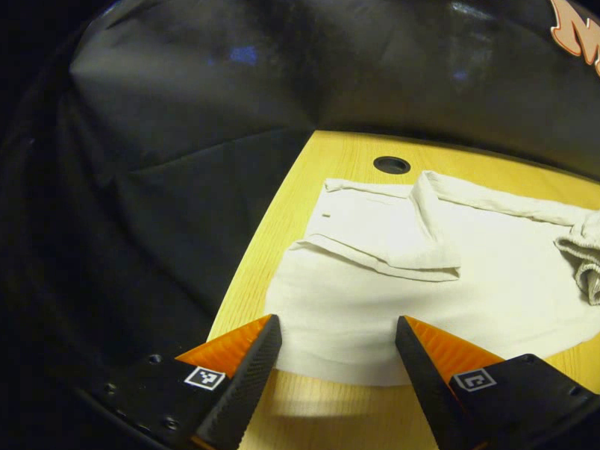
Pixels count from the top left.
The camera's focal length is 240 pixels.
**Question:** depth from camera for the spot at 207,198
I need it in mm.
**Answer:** 415 mm.

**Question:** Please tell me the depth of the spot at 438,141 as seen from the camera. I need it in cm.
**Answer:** 35.5 cm.

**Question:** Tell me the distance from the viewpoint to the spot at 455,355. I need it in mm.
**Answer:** 80 mm.

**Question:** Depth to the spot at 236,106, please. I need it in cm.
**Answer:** 32.4 cm.

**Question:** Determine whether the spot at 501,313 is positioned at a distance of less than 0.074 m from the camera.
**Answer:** Nope.

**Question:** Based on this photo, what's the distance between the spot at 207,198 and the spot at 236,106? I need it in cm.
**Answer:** 18.9 cm.

